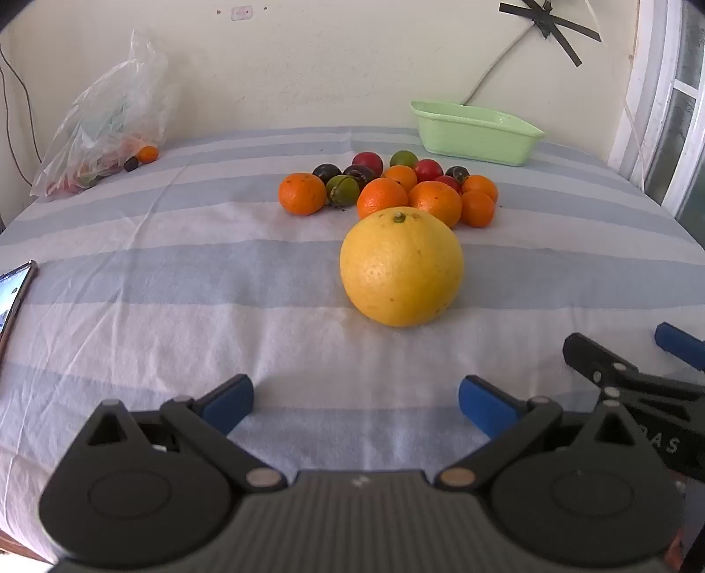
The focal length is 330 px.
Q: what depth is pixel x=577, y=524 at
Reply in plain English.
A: That's 4.0 cm.
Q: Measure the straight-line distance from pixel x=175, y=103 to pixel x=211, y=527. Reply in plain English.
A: approx 59.6 cm
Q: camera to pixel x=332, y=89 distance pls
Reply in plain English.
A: Approximately 45.0 cm.
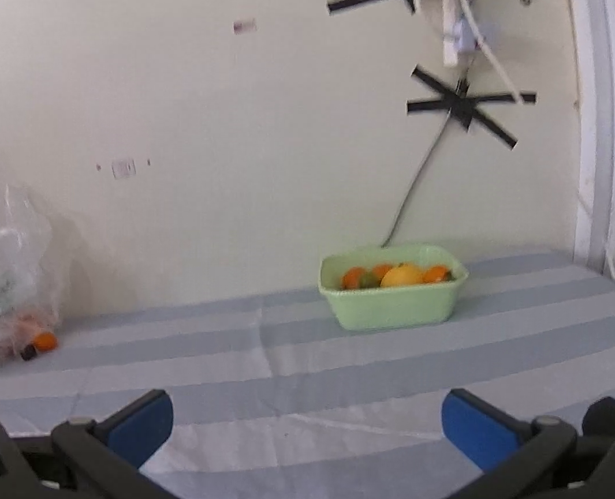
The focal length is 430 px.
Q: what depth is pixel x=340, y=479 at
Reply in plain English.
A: That's 27.2 cm.
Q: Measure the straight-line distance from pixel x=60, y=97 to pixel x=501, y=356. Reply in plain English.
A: approx 65.5 cm
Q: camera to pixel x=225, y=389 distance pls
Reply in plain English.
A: Approximately 39.3 cm.
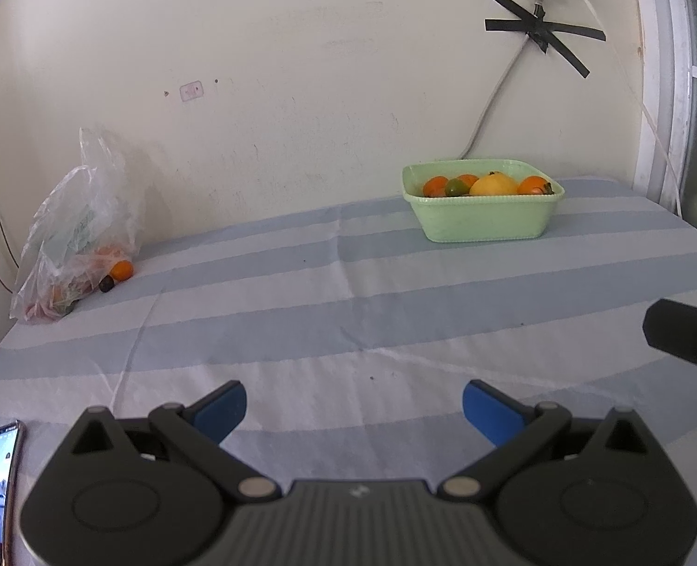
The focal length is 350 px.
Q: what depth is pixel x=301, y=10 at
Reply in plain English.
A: That's 34.1 cm.
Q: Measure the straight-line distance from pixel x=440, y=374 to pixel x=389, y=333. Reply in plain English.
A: approx 5.3 cm
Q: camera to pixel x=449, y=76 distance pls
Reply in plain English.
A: Approximately 40.0 cm.
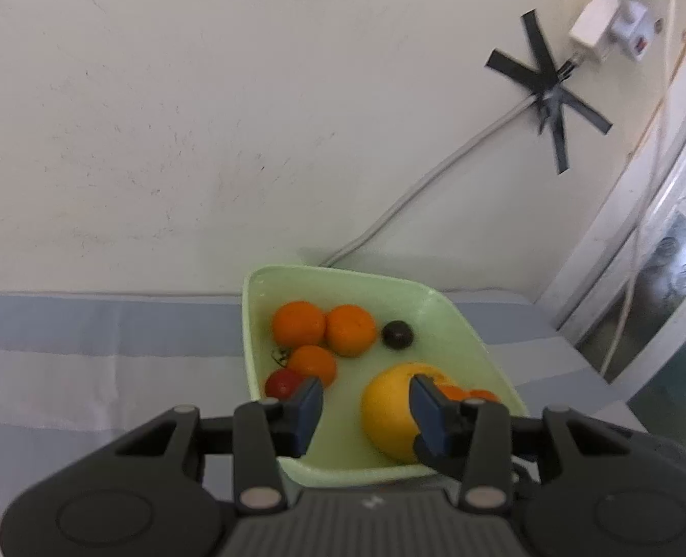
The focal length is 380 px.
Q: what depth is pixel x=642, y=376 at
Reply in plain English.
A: That's 39.3 cm.
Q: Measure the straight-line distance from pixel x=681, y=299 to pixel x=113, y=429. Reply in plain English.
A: approx 65.0 cm
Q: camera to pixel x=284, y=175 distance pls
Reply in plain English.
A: Approximately 26.7 cm.
